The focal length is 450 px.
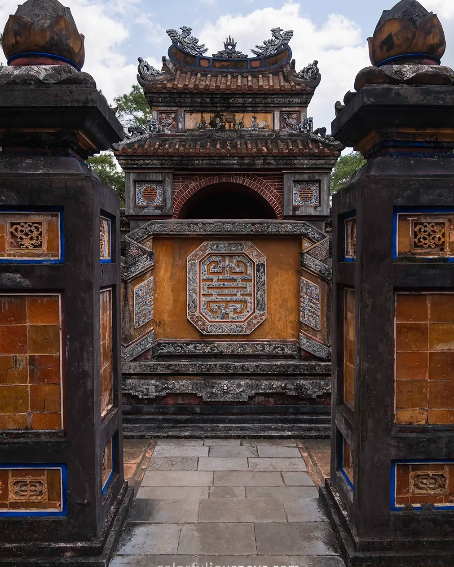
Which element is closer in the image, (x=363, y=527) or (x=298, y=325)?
(x=363, y=527)

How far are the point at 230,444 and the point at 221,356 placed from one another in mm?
1211

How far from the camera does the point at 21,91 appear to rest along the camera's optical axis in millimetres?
2895

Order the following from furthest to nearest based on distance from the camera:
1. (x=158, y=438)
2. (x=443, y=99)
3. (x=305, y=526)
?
(x=158, y=438), (x=305, y=526), (x=443, y=99)

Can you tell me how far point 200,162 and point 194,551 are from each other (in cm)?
842

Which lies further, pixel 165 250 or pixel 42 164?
pixel 165 250

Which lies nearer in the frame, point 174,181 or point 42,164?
point 42,164

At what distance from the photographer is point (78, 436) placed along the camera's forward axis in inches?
121

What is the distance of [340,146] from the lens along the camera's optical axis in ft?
31.9

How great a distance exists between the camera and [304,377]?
5955mm

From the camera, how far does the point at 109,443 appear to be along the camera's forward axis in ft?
12.4

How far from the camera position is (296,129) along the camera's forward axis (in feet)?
34.8

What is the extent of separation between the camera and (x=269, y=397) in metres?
5.95

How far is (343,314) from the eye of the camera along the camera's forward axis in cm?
374

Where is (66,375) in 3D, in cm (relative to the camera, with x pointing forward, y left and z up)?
(307, 110, -63)

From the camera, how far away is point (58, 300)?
3089 millimetres

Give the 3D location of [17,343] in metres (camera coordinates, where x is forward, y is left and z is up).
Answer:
(3.11, 1.45, -0.42)

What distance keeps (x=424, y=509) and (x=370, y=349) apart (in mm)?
1178

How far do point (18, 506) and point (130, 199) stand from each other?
8.09 metres

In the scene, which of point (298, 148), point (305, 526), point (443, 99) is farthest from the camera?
point (298, 148)

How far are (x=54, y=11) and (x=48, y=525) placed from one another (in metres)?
3.57

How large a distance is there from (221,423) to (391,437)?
3153mm

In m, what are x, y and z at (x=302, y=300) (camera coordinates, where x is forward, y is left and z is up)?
(6.15, -1.04, -0.23)
